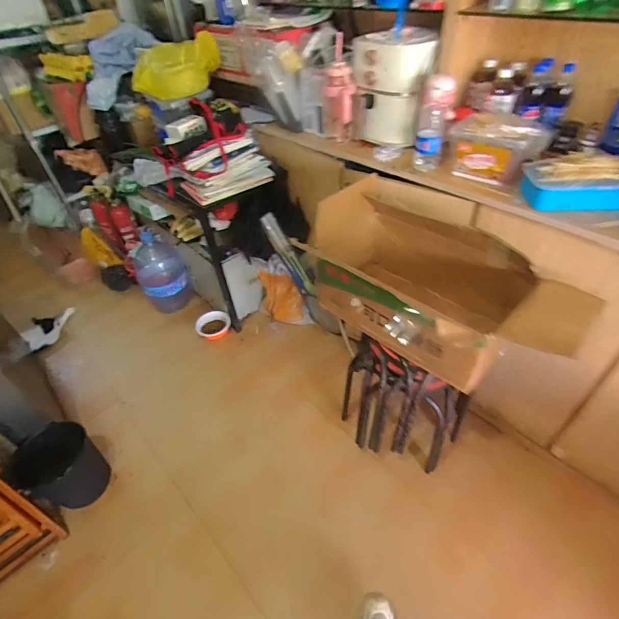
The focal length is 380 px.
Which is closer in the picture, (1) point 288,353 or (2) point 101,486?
(2) point 101,486

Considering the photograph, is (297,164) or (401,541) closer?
(401,541)

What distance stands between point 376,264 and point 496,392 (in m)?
0.614

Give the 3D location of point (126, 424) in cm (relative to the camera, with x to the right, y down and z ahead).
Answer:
(-76.5, 48.2, 158.1)

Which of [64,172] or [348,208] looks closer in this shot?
[348,208]

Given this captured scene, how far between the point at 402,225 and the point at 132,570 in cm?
138.1

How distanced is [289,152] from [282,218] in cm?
26.1

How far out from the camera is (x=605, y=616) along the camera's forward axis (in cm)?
103.0

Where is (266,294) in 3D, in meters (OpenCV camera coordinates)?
(-0.212, -0.075, 1.889)

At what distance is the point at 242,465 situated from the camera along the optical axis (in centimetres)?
136.8

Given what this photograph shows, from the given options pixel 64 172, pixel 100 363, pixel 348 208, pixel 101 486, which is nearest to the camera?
pixel 348 208

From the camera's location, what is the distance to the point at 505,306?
1.042 metres

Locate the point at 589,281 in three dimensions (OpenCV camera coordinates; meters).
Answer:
(0.692, -0.069, 0.935)

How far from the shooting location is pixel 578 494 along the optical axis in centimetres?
122.9

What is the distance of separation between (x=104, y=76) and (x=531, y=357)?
207.3cm

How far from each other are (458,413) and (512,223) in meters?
0.716

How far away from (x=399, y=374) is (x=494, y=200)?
21.46 inches

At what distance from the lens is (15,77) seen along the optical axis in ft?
6.067

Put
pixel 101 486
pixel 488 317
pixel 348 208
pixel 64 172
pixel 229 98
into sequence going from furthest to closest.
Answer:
1. pixel 64 172
2. pixel 229 98
3. pixel 101 486
4. pixel 348 208
5. pixel 488 317

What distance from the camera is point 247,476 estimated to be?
4.389 feet

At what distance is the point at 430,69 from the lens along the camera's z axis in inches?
44.38

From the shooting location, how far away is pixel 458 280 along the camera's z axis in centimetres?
115.4

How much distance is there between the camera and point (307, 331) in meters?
1.894
